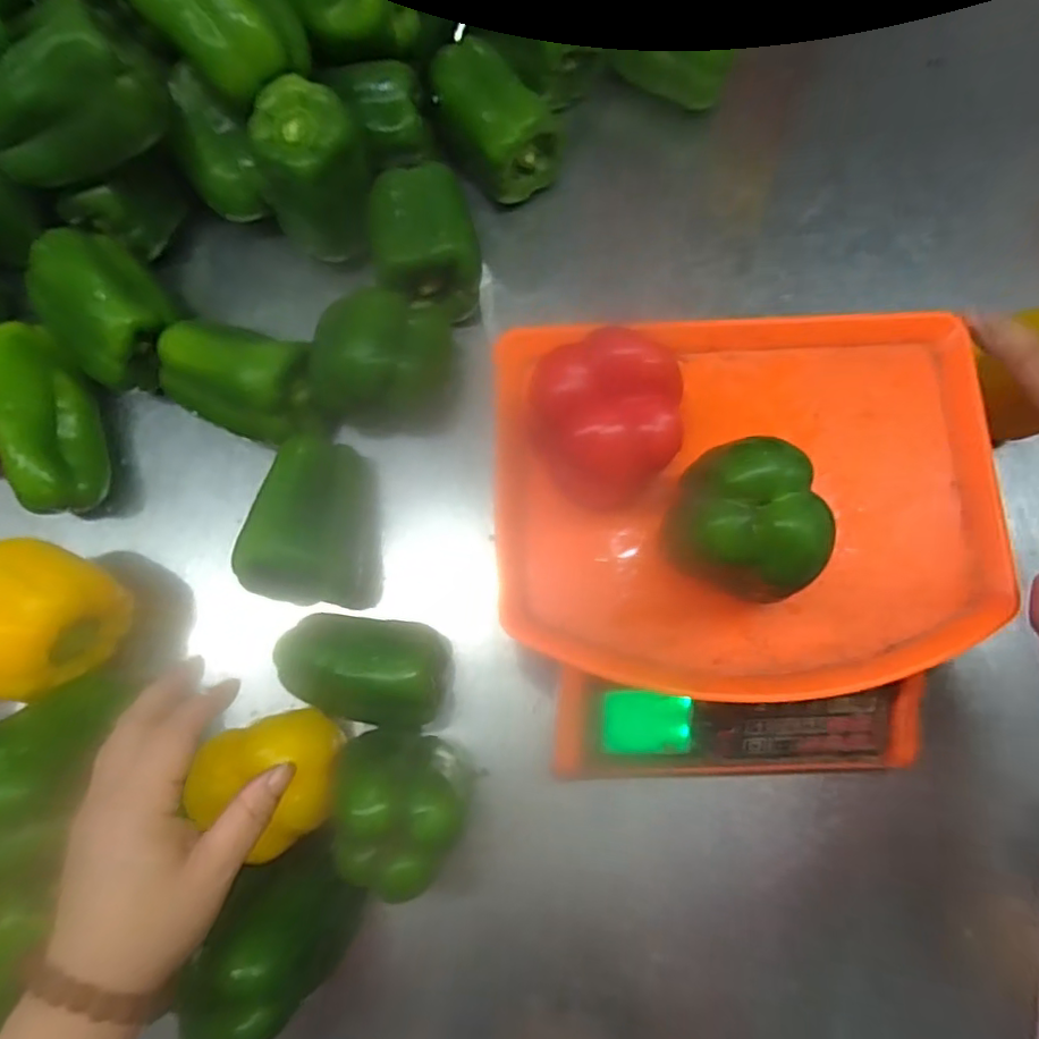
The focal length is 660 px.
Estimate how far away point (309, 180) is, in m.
0.446
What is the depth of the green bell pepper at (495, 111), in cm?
53.3
